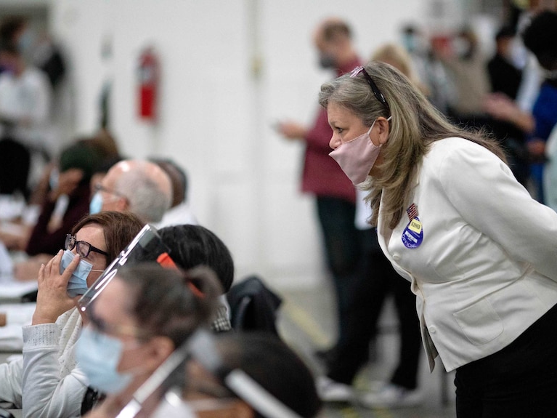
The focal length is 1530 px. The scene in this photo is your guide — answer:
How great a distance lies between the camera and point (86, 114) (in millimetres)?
16100

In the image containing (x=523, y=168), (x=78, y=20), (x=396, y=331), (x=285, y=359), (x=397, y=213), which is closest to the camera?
(x=285, y=359)

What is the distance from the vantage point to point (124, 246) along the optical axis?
181 inches

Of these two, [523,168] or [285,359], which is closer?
[285,359]

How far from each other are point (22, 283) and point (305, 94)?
6992 millimetres

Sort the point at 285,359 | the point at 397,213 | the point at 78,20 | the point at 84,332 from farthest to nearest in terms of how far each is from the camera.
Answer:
the point at 78,20
the point at 397,213
the point at 84,332
the point at 285,359

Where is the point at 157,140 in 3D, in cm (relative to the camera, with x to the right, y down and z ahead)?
(-116, -65, 1462)

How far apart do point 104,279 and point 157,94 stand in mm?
10587

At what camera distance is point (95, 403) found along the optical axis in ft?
12.6

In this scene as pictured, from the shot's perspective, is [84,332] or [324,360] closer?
[84,332]

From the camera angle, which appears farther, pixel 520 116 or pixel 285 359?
pixel 520 116

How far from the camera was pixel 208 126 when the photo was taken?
46.4 feet

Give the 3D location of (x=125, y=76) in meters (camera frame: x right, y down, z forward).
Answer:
(-1.47, -1.28, 14.75)

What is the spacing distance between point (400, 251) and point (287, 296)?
377 inches

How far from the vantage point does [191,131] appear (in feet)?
46.9

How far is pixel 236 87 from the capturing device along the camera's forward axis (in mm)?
14111

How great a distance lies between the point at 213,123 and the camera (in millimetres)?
14088

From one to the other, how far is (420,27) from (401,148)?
35.3ft

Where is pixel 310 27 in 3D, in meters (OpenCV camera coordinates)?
(0.30, -1.70, 14.28)

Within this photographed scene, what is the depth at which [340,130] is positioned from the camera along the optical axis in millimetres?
4421

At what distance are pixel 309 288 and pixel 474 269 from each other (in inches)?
414

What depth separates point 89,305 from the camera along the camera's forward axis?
148 inches

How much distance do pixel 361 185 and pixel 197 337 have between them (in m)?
1.84
